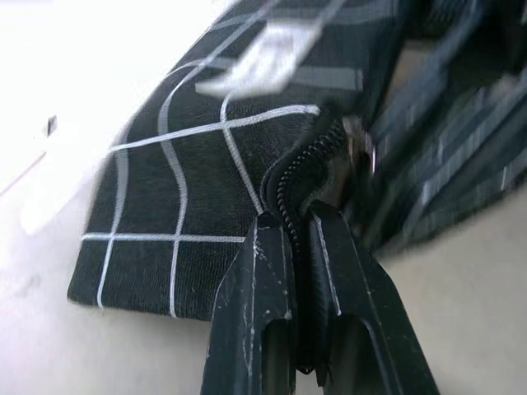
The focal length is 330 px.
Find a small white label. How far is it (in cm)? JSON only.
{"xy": [286, 39], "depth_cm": 12.3}
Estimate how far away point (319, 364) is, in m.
0.066
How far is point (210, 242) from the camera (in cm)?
11.2
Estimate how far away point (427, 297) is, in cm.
11.5
